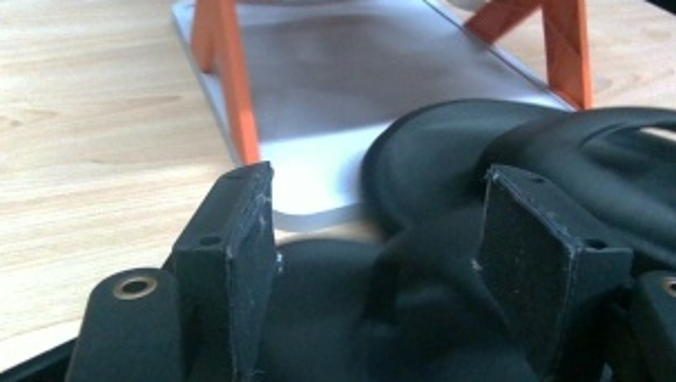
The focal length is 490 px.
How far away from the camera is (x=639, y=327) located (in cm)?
6.7

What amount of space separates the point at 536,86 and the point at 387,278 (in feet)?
0.745

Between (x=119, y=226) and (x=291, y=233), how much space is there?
0.081m

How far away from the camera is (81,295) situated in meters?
0.197

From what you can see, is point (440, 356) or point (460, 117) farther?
point (460, 117)

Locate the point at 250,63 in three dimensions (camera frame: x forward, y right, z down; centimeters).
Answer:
(33.6, -6.1, -8.8)

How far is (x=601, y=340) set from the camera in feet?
0.255

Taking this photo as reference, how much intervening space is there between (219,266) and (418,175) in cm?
19.7

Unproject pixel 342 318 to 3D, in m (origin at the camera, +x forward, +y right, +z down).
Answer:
(0.196, 0.002, 0.051)

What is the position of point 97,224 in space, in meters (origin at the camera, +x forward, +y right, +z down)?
(0.225, -0.113, 0.016)

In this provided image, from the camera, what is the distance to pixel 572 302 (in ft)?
0.249

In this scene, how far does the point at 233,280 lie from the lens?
0.076 metres

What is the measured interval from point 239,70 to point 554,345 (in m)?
0.197

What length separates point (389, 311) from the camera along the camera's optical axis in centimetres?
19.8

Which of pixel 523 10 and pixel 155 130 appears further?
pixel 523 10

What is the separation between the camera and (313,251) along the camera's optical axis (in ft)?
0.720

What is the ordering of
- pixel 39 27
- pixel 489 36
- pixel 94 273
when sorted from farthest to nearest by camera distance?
pixel 489 36 → pixel 39 27 → pixel 94 273

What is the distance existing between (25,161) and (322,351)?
18.6 centimetres

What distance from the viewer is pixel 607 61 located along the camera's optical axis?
438 mm

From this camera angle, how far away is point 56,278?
201mm

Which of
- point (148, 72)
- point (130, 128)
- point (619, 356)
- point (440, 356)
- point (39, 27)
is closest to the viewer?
point (619, 356)

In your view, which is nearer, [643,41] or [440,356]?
[440,356]

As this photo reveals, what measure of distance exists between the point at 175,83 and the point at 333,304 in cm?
19.9
